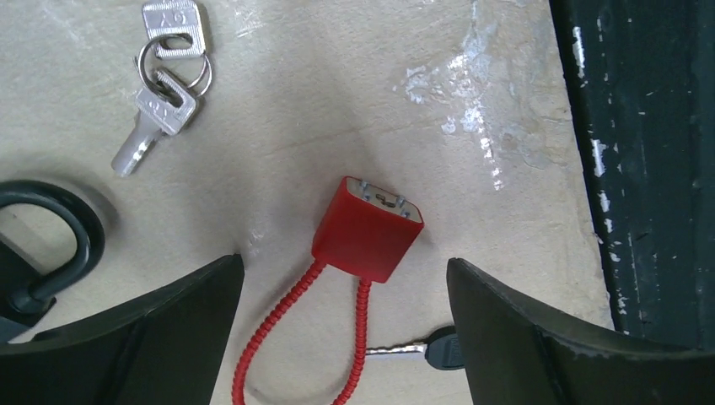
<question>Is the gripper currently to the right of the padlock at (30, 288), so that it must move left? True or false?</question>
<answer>True.</answer>
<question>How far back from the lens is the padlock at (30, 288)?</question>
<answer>Around 5.1 inches.</answer>
